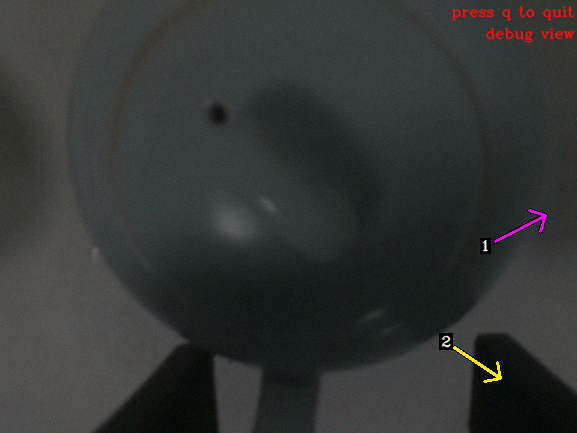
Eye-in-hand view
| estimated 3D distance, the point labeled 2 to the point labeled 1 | 6 centimeters |
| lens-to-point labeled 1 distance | 15 centimeters |
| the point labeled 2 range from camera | 10 centimeters |
